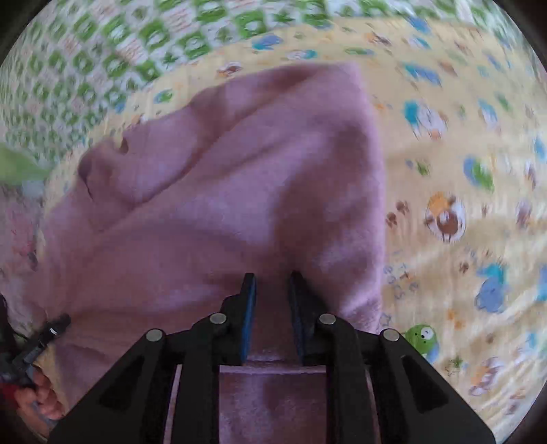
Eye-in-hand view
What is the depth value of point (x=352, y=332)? roughly 2.6 inches
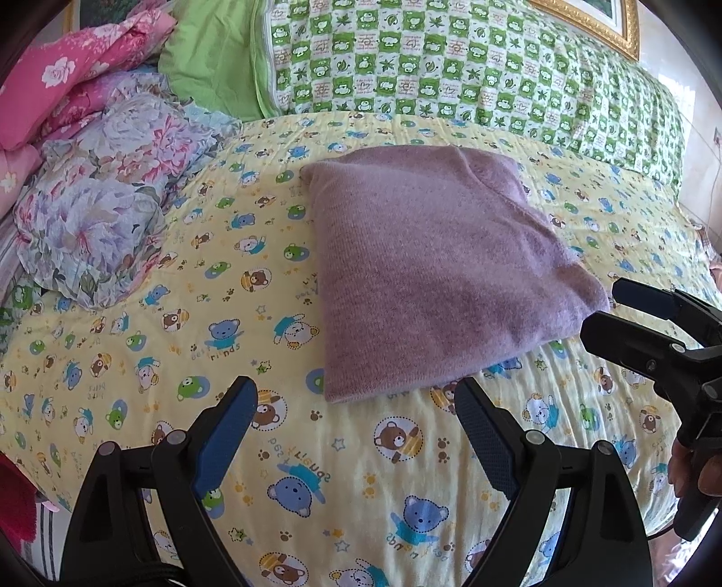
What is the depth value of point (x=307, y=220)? roughly 12.5 inches
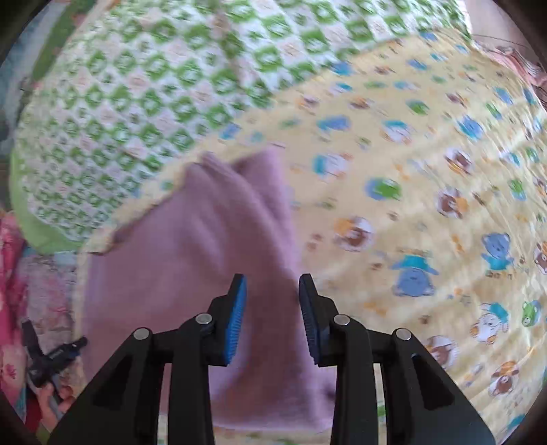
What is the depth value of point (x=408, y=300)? roughly 5.0 inches
